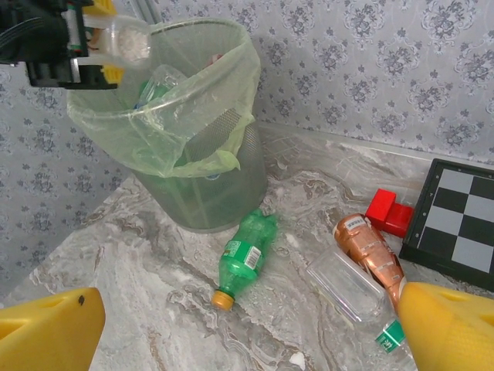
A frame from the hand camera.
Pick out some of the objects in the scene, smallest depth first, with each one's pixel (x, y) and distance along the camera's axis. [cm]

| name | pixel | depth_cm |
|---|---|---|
| light green trash bag | [197, 129] | 33.0 |
| black and white checkerboard | [451, 230] | 41.2 |
| crushed copper can | [354, 234] | 41.8 |
| green plastic bottle | [243, 257] | 43.7 |
| red block | [392, 217] | 46.7 |

